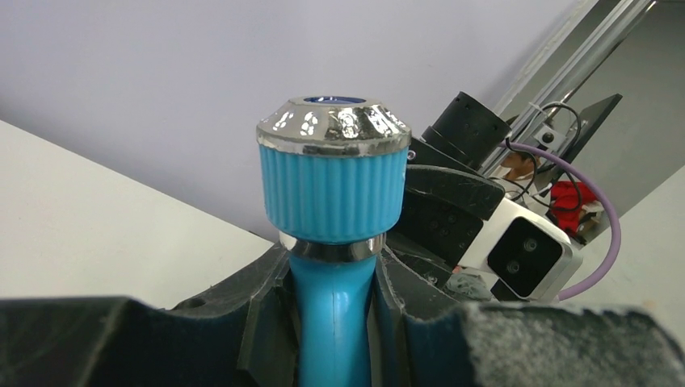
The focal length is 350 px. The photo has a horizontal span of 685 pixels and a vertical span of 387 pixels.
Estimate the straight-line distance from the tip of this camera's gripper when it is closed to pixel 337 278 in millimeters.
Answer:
54

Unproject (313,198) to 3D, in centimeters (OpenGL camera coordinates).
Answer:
(-0.8, 0.0, -8.6)

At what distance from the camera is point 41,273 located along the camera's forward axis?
51.5cm

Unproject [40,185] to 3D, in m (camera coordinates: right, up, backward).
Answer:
(-0.552, 0.021, -0.624)

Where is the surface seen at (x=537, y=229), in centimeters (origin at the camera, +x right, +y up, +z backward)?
(12.1, -2.0, -22.1)

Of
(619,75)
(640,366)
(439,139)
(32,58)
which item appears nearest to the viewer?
(640,366)

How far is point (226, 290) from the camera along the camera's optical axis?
0.083m

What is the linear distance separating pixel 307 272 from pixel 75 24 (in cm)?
82.5

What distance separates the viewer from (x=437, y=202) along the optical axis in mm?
232

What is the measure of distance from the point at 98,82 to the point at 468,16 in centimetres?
76.2

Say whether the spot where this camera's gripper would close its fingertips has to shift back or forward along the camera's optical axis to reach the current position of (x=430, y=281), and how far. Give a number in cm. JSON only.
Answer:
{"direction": "forward", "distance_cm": 8.4}

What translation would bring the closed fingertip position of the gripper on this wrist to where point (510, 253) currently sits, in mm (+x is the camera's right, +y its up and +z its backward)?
(113, -21, -80)

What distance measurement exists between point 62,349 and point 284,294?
0.067 m

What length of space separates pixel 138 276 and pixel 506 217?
1.973 ft

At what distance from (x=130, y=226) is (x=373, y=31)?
609mm

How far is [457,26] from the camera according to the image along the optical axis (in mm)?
705

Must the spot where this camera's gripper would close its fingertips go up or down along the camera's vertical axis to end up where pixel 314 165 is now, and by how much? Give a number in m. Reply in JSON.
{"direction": "up", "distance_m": 0.024}

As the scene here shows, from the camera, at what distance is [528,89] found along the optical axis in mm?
786

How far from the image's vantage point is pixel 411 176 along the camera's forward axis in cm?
21.0

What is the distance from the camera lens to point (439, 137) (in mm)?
299

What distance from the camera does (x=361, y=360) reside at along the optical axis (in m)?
0.097

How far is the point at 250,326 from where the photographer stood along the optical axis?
66 millimetres

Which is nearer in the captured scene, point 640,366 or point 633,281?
point 640,366

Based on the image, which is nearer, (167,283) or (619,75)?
(167,283)

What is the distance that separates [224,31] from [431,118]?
0.470 metres

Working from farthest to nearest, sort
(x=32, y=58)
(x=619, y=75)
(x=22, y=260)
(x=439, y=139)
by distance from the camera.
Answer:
(x=619, y=75), (x=32, y=58), (x=22, y=260), (x=439, y=139)

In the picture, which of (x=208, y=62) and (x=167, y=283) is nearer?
(x=167, y=283)
